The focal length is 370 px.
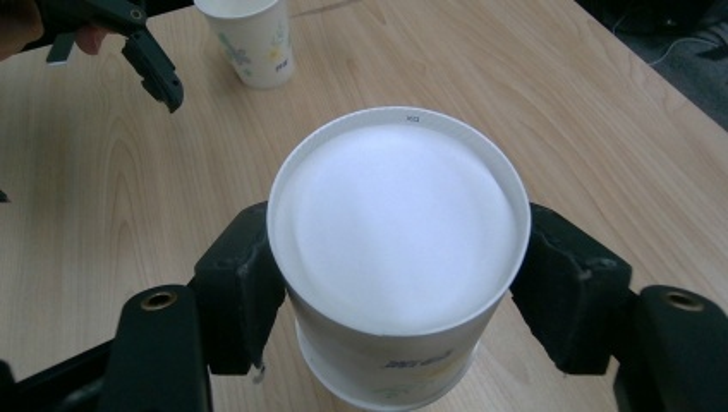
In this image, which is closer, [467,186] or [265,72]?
[467,186]

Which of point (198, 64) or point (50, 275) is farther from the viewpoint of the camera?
point (198, 64)

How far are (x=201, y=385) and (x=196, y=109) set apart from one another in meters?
0.340

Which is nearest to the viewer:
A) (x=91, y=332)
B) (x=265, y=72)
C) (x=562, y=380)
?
(x=562, y=380)

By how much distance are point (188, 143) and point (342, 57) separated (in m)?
0.166

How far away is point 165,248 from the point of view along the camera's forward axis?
0.276 meters

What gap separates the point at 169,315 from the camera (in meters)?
0.062

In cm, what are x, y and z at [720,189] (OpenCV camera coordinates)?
(26.4, -1.2, 27.5)

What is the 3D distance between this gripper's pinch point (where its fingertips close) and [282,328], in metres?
0.162

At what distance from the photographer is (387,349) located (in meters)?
0.070

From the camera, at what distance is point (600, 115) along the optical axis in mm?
314

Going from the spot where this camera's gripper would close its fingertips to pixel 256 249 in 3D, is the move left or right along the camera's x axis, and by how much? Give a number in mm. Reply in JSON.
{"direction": "left", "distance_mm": 30}

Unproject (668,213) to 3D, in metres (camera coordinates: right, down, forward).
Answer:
(0.220, 0.006, 0.267)

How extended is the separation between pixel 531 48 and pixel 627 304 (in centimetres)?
35.5

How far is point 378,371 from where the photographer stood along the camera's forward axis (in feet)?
0.263

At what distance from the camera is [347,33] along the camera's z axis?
1.256 feet

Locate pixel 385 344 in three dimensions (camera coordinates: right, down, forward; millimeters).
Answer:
(4, 26, 69)

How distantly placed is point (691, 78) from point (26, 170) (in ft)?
5.508

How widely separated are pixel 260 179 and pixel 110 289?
0.429 feet

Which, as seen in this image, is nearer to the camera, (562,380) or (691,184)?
(562,380)

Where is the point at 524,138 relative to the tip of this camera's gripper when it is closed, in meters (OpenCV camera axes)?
(0.124, -0.062, 0.194)

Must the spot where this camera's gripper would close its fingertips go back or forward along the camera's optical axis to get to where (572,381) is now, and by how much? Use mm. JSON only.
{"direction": "forward", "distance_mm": 106}

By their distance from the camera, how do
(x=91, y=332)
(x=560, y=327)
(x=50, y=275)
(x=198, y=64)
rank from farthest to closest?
(x=198, y=64), (x=50, y=275), (x=91, y=332), (x=560, y=327)

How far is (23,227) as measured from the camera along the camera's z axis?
0.955 feet

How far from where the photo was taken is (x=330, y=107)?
33.5 cm

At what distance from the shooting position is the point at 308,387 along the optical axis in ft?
0.739

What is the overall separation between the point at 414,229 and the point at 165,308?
0.049m
